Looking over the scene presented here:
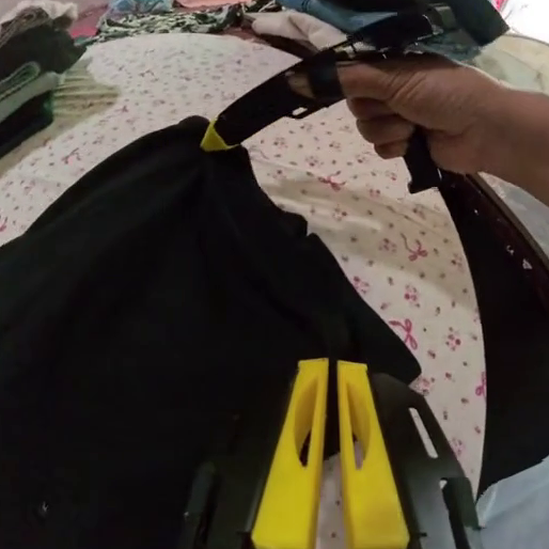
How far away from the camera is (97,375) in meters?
0.225

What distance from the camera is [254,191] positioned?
346 millimetres

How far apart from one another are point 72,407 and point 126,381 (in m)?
0.056

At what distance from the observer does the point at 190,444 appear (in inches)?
8.07

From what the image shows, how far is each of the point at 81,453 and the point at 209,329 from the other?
15.1 cm

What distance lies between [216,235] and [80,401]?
194mm

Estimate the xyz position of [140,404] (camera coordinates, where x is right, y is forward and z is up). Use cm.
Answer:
(-11.2, 21.7, -9.5)

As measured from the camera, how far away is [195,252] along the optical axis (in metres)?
0.298

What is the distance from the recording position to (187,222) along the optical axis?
0.317 metres

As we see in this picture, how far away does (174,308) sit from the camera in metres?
0.261

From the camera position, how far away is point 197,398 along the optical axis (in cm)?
22.4

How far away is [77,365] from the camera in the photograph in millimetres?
224

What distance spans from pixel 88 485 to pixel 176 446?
0.279ft

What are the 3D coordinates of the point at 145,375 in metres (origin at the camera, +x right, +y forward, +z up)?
(-0.108, 0.229, -0.075)

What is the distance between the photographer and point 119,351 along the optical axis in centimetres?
23.7

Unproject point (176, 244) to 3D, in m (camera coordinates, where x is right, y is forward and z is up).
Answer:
(-0.097, 0.300, 0.033)

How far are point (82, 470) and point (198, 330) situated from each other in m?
0.153

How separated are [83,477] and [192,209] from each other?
0.885 ft
